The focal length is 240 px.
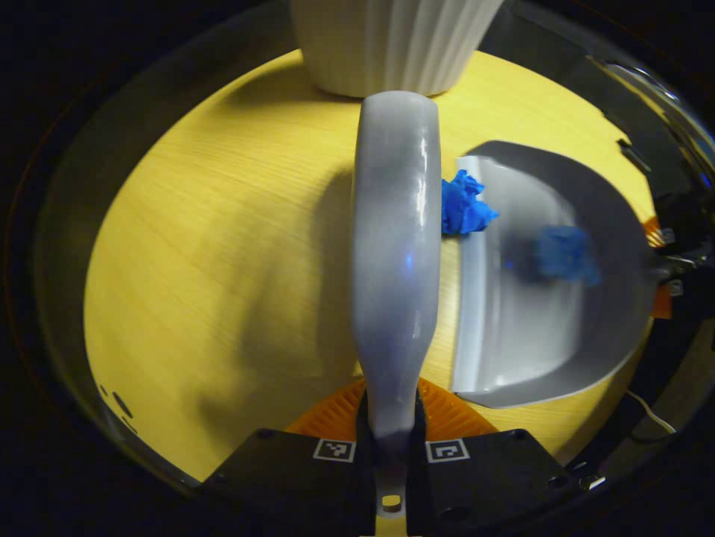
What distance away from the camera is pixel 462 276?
0.142 meters

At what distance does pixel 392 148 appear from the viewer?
7.4cm

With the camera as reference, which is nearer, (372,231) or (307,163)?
(372,231)

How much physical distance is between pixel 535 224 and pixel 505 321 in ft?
0.282

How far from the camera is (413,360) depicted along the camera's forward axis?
0.076 metres

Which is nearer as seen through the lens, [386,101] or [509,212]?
[386,101]

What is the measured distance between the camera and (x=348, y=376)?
0.135 metres

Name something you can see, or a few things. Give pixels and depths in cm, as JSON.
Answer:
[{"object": "broom", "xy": [394, 246], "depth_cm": 7.3}]

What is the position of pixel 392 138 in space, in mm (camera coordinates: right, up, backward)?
(11, 53, -74)

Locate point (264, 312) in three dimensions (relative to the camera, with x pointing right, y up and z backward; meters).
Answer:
(-0.061, -0.031, -0.143)

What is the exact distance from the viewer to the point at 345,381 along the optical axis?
0.444 ft

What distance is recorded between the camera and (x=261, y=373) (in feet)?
0.459

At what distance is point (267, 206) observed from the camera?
0.493 ft

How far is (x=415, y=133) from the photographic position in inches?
2.87

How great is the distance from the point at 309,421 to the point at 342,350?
60 millimetres

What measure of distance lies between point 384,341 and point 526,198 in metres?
0.165
